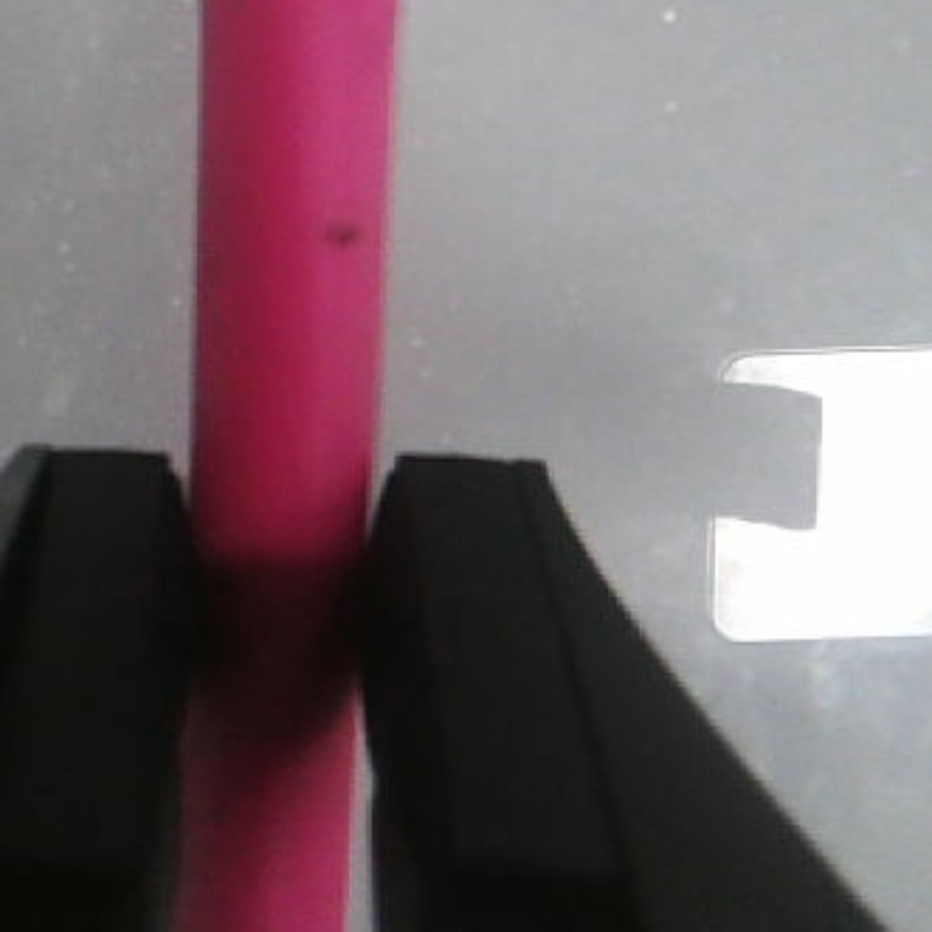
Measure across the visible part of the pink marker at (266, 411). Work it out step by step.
Actual size ≈ 1.4 cm
Opposite edges: (196, 410), (377, 415)
Size in pixels = √((377 - 196)² + (415 - 410)²) = 181 px
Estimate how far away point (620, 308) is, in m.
0.160
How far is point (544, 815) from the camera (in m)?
0.076
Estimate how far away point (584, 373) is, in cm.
16.2
